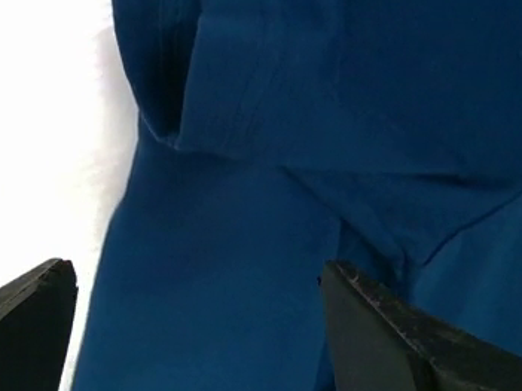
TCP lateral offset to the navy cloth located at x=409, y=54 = Right 7 cm.
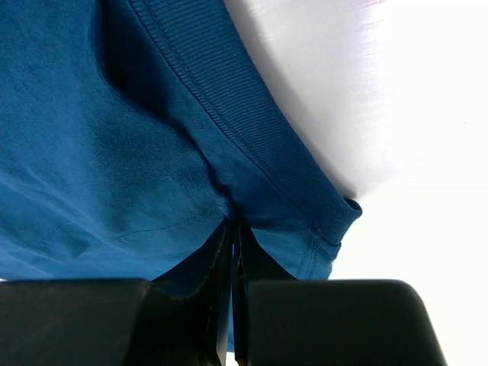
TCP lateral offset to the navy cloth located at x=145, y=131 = Left 3 cm.
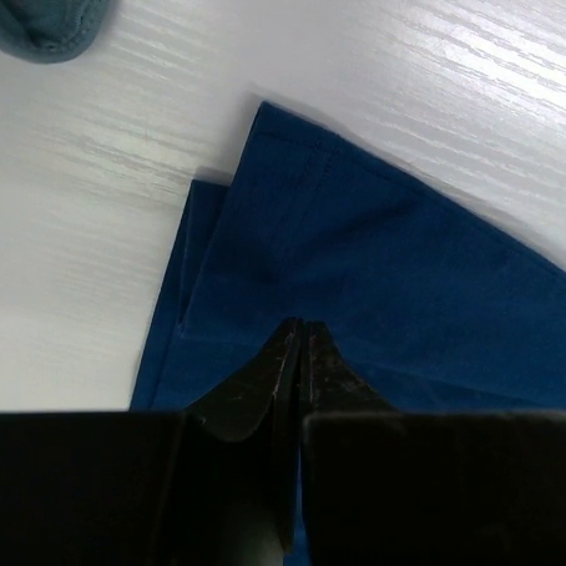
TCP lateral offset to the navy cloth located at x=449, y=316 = Right 6 cm.
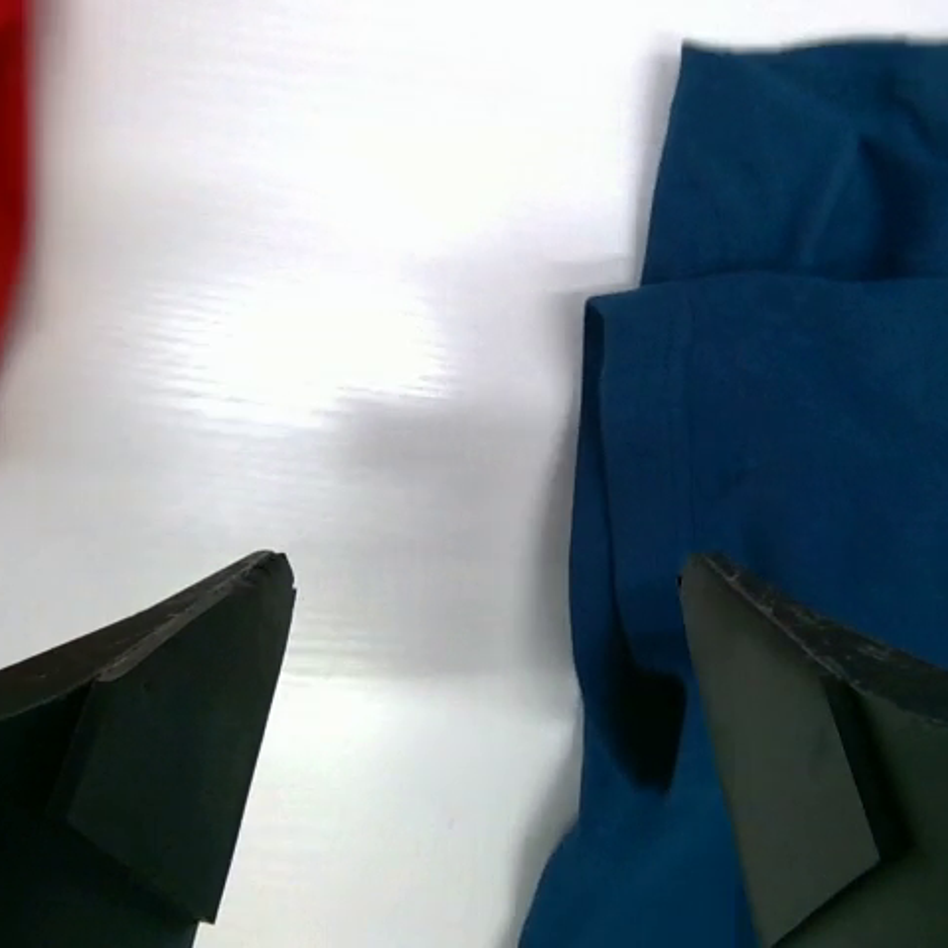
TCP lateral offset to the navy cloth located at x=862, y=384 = Right 10 cm.
